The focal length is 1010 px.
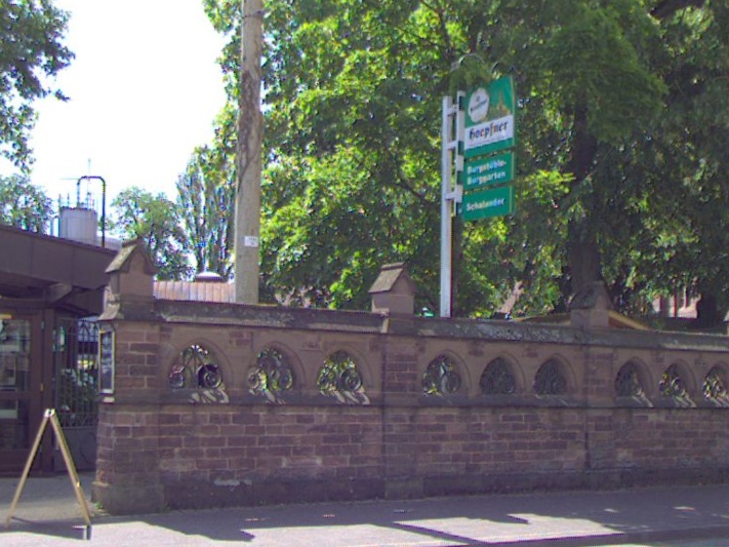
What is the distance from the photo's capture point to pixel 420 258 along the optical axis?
1571 cm

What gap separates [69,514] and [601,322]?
8.47m

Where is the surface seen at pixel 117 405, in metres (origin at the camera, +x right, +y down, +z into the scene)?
(-2.66, 1.36, 10.63)

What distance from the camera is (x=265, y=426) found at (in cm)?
1168

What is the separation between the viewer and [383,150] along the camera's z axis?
15196 millimetres

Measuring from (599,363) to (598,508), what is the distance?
10.3ft

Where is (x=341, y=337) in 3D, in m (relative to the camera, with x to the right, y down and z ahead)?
(-0.30, 0.76, 12.48)

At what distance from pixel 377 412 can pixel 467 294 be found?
469 centimetres

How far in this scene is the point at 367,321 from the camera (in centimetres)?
1256

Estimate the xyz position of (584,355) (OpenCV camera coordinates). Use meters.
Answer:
(3.12, 1.14, 14.61)

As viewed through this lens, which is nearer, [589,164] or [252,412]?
[252,412]

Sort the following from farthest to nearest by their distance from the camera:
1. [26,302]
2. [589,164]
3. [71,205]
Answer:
[71,205] → [589,164] → [26,302]

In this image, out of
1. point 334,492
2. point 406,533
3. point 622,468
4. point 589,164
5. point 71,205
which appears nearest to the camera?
point 406,533

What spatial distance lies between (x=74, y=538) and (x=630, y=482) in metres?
8.63

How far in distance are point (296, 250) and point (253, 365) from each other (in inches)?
149

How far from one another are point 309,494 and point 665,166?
13230mm

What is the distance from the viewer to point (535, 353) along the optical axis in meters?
14.4

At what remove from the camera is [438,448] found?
514 inches

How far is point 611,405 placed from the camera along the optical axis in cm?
1494

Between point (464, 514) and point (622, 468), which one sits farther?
point (622, 468)

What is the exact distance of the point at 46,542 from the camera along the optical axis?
8.47 meters

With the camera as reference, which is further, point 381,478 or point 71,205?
point 71,205

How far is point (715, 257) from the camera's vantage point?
21.8 meters
